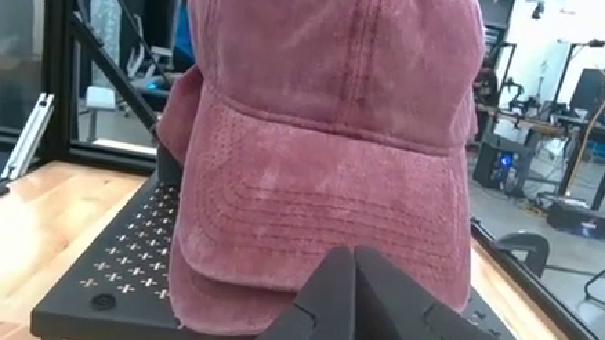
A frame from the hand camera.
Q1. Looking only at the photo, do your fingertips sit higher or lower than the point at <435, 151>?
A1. The fingertips are lower in the photo.

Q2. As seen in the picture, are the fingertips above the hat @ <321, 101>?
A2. No.

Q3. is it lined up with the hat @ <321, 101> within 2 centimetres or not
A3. no

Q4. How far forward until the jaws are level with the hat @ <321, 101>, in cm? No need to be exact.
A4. About 6 centimetres along the axis.

